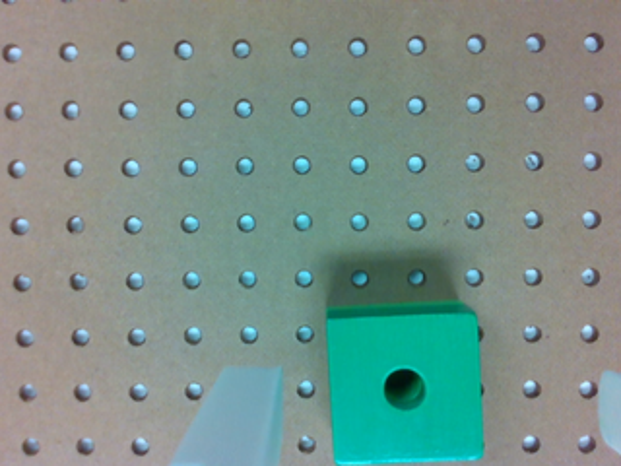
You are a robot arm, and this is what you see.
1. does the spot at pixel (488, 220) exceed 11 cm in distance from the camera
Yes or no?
Yes.
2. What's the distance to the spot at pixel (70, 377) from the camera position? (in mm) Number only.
273
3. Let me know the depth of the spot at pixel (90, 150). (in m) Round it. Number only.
0.27
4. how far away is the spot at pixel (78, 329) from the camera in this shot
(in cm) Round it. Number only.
27
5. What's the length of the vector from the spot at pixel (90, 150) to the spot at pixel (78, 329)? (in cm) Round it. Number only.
8
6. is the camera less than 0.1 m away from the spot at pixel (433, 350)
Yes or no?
No.
